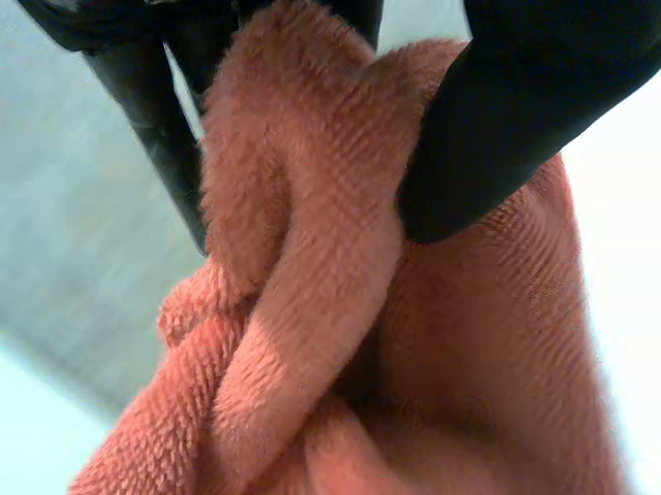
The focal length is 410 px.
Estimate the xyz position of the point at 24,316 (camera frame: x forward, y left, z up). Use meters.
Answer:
(0.533, 0.408, -0.087)

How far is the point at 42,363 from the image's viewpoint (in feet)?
1.70

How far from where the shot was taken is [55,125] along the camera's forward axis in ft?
1.70

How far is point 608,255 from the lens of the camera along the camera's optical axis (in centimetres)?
36.1

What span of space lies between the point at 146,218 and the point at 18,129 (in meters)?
0.19

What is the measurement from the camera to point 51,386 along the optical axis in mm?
498

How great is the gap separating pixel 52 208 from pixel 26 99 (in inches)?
5.50

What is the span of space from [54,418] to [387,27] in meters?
0.68

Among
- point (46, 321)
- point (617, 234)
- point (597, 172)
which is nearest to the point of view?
point (617, 234)

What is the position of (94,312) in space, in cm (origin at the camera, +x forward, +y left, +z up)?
(55.0, 32.4, -8.5)

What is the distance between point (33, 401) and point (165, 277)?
0.20 metres

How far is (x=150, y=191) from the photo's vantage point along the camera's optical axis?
21.67 inches

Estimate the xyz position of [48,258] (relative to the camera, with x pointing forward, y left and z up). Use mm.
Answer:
(532, 375, -10)

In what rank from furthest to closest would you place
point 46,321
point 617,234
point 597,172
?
point 46,321, point 597,172, point 617,234

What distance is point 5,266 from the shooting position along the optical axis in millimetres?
523

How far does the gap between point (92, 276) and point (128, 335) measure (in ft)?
0.31

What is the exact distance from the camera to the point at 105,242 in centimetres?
54.5

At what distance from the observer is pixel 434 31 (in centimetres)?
61.4

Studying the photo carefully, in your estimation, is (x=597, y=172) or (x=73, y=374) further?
(x=73, y=374)

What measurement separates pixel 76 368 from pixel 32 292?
119 millimetres

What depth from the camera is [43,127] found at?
51.6 cm

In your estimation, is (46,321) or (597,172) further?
(46,321)

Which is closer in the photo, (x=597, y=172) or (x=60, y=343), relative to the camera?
(x=597, y=172)
